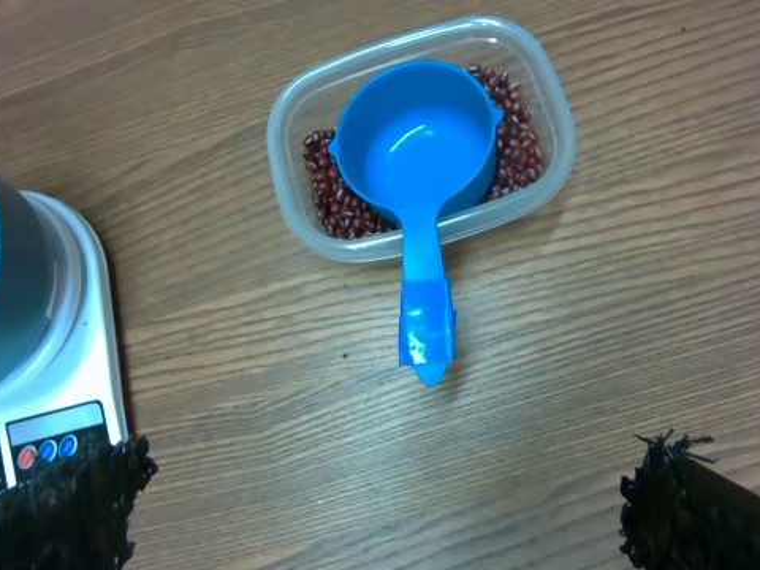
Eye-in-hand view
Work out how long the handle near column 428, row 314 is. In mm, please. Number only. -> 82
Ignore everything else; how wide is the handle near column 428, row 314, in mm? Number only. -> 23
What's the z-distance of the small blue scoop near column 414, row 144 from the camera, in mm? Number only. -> 316
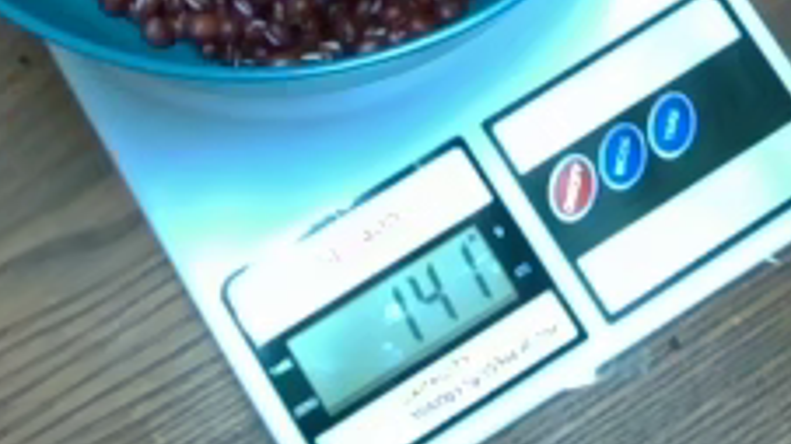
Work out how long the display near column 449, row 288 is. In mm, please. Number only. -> 52
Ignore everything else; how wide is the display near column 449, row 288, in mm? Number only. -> 20
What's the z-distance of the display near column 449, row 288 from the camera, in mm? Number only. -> 266
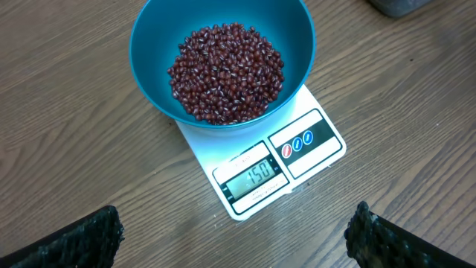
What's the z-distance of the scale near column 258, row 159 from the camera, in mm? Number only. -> 268
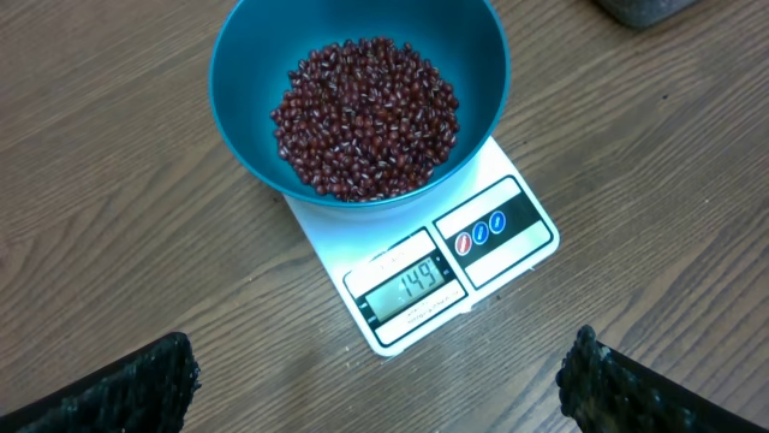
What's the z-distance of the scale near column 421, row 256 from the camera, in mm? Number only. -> 268
